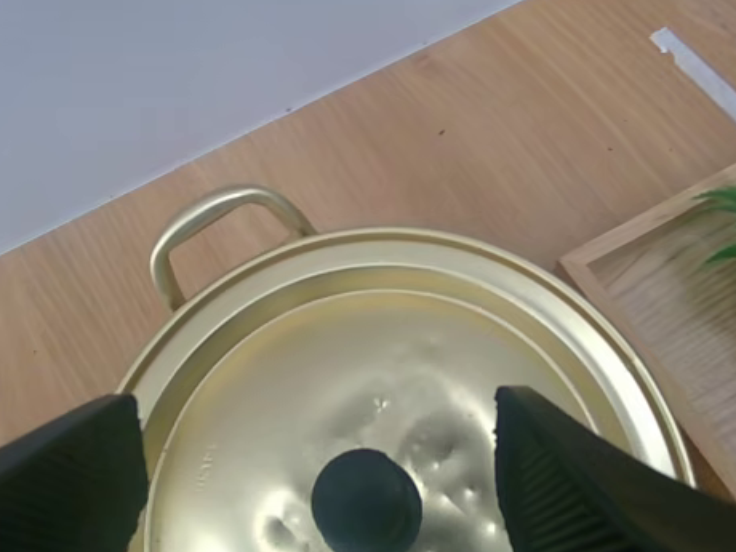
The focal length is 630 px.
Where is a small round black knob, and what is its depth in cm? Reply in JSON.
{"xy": [367, 503], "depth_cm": 14.6}
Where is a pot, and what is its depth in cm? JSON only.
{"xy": [373, 338], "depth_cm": 19.3}
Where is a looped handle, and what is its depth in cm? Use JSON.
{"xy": [196, 218], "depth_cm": 19.4}
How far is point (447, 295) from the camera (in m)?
0.198
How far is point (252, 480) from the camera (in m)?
0.177
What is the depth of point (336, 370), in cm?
18.9
